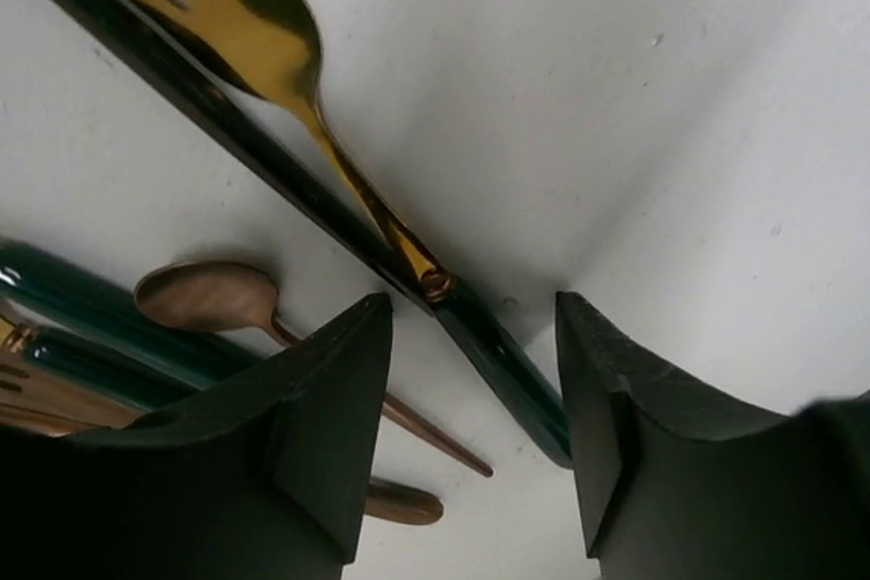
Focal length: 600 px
[request] Facing the camera, which way do I nudge the dark green handle at (513, 374) so it gets nearer the gold fork at (246, 16), my right or left?
[reply] right
[request] Which side of the dark green handle at (513, 374) is the midpoint between the dark green handle at (513, 374) and the copper spoon at (205, 295), right or left?
[reply] left
[request] Would pulling the gold fork at (246, 16) to the right bring it closer to the centre of the photo?
[reply] yes
[request] A laser rangefinder at the camera fires one pulse that strikes both the dark green handle at (513, 374) and the gold fork at (246, 16). Does the reflection off the dark green handle at (513, 374) come back later?
[reply] yes
